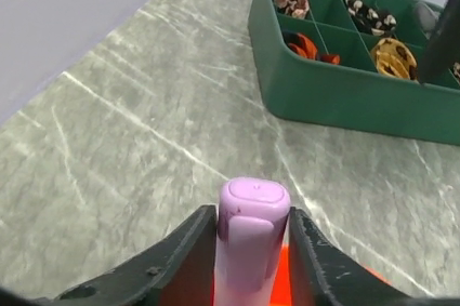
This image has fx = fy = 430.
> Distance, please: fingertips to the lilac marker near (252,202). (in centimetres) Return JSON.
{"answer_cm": 1.1}
